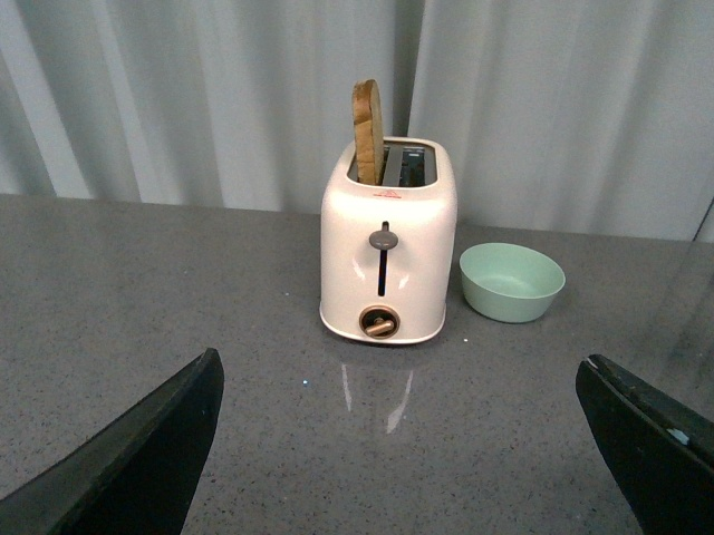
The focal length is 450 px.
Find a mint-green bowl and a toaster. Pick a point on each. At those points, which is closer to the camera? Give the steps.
Mint-green bowl: pixel (511, 282), depth ≈ 57.3 cm
Toaster: pixel (388, 250), depth ≈ 38.6 cm
Depths: 38.6 < 57.3
Answer: toaster
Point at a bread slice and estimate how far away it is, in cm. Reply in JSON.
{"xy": [368, 132], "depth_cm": 41.5}
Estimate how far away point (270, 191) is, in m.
0.733
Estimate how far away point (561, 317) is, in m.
0.516
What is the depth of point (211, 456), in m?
0.349
